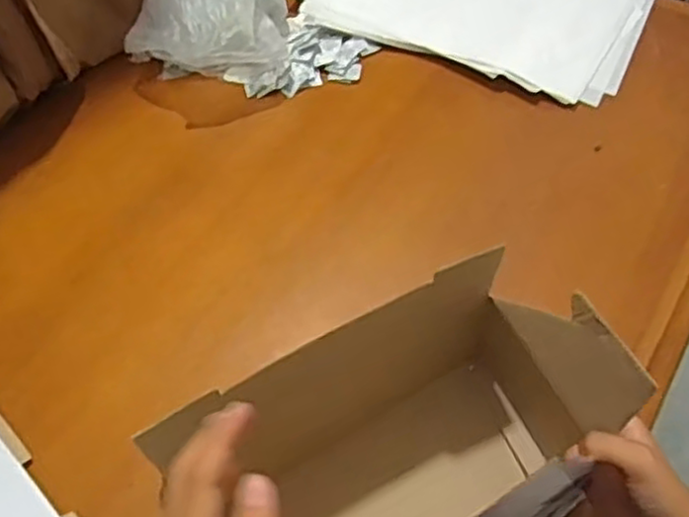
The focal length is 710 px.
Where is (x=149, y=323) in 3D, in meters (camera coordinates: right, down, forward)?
(-0.191, 0.063, 0.708)

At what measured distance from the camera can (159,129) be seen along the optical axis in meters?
0.849

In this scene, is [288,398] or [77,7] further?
[77,7]

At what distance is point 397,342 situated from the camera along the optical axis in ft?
2.184

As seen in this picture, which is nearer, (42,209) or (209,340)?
(209,340)

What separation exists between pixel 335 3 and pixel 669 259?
0.512 meters

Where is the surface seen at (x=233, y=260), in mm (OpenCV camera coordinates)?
(-114, 1, 738)

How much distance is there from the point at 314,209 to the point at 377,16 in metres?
0.301

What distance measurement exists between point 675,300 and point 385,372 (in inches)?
11.38

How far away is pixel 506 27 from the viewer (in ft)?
2.848

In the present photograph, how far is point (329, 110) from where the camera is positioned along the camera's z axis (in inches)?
32.79

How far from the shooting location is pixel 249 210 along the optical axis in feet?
2.524

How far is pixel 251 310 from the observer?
707 millimetres

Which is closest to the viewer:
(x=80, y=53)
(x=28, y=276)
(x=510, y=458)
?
(x=510, y=458)

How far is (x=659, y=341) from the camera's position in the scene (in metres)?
0.655

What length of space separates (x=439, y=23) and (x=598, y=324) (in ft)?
1.794

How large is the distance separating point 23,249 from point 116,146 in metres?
0.159

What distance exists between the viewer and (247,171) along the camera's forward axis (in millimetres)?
800

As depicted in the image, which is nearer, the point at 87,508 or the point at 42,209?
the point at 87,508

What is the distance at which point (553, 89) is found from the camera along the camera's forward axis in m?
0.814

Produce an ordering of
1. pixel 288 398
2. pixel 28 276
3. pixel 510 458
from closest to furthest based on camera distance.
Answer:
pixel 510 458 < pixel 288 398 < pixel 28 276

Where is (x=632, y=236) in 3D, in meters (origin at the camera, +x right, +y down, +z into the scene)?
(0.299, -0.023, 0.732)

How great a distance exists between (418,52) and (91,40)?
0.401 meters
